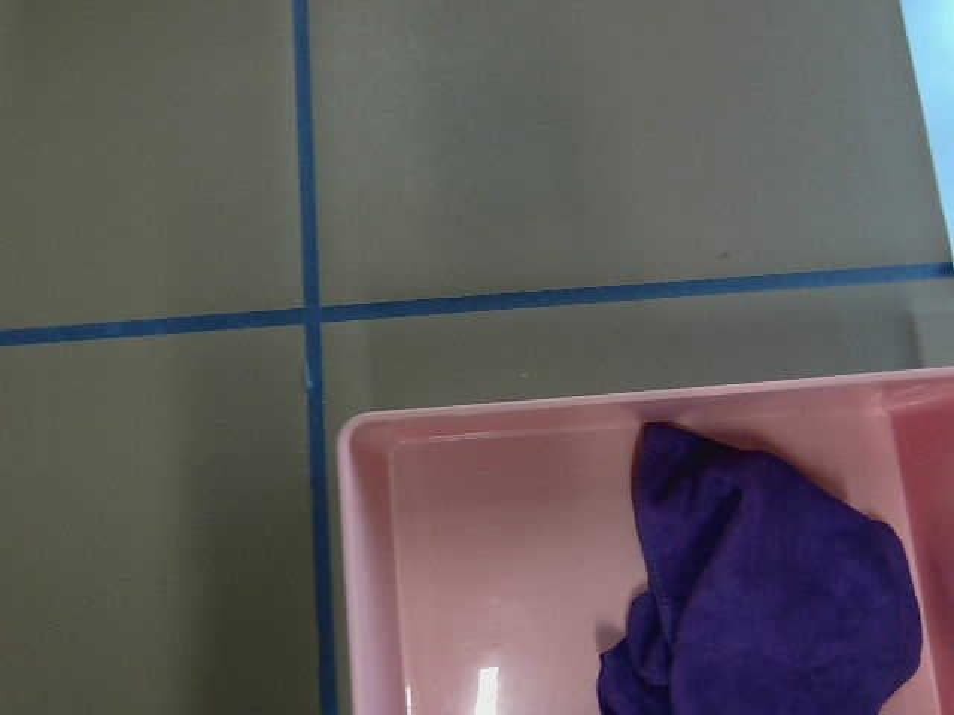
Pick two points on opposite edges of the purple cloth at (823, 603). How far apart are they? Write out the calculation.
Actual size: about 14.9 cm
Endpoints: (649, 572), (918, 621)
Size in pixels = sqrt((918 - 649)^2 + (621 - 572)^2) = 273 px
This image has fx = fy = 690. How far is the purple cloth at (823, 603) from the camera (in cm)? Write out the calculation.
Distance = focal length * actual size / size in pixels = 690 * 14.9 / 273 = 37.7 cm
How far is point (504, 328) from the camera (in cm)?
42.9
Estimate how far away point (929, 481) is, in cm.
39.5
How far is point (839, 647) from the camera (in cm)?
36.8
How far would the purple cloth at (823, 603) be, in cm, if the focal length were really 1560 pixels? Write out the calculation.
Distance = focal length * actual size / size in pixels = 1560 * 14.9 / 273 = 85.1 cm
